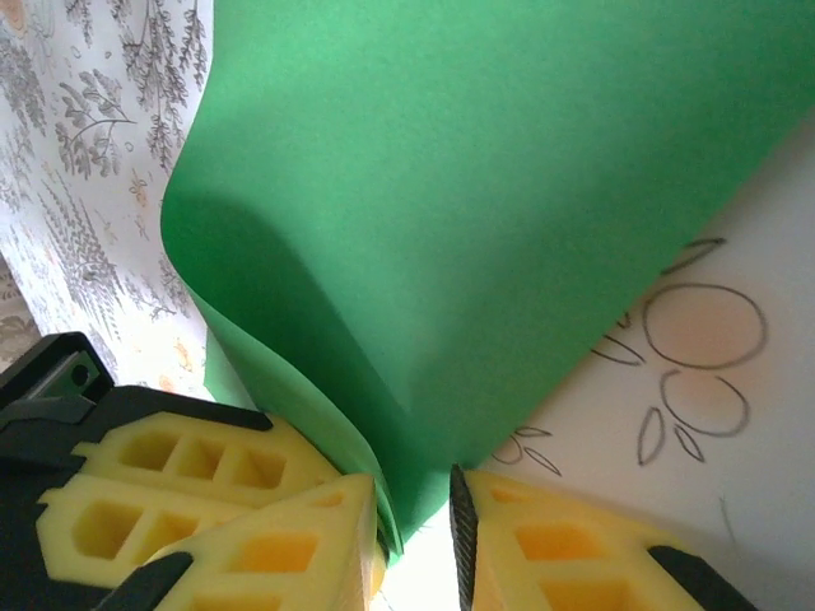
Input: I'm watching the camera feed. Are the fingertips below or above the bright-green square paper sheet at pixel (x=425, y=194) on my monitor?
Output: Below.
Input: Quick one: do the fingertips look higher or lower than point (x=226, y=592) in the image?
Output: Higher.
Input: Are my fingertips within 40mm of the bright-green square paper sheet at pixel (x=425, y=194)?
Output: No.
